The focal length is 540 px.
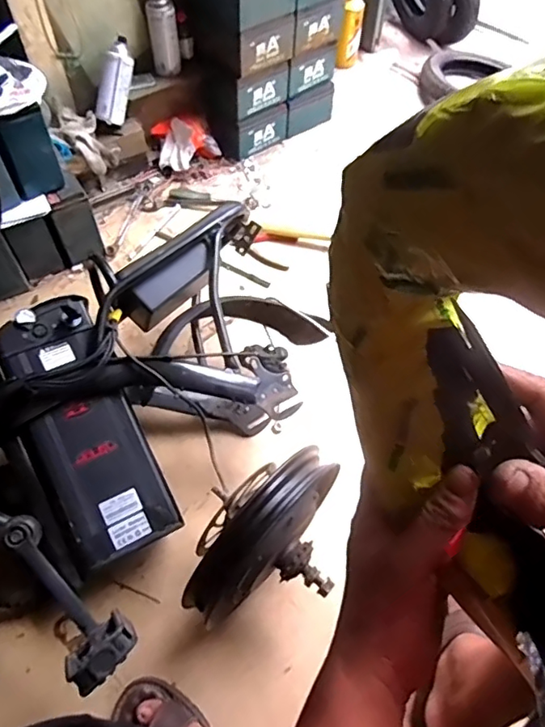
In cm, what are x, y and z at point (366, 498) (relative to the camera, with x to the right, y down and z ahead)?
(6.6, 9.5, 37.8)

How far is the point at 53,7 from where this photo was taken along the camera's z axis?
1027mm

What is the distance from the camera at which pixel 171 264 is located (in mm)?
838

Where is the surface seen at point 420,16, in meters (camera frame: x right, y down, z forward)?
(0.480, -1.122, 1.736)

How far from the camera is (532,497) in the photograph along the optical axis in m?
0.261

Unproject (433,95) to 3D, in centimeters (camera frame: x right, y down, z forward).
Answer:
(44.4, -74.1, 148.5)

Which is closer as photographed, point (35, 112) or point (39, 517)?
point (39, 517)

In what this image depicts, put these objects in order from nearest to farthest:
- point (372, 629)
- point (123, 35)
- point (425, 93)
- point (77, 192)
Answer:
point (372, 629)
point (77, 192)
point (123, 35)
point (425, 93)

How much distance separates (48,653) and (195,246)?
636 mm

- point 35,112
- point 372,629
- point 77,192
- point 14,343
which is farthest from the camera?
point 77,192

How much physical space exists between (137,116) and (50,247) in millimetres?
411

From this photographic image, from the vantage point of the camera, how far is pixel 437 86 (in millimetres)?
1477

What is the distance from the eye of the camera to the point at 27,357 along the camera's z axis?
747 millimetres

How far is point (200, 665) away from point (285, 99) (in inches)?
47.53

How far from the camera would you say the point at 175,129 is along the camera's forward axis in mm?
1279

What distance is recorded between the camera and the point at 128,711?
0.685m

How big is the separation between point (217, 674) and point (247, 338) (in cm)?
53.9

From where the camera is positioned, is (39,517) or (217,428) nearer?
(39,517)

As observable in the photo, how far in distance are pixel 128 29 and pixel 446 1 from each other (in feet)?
3.212

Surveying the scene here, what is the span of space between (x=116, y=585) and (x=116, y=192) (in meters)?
0.862

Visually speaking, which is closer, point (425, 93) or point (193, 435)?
point (193, 435)

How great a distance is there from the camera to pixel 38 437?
0.728 m

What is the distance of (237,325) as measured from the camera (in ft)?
3.296
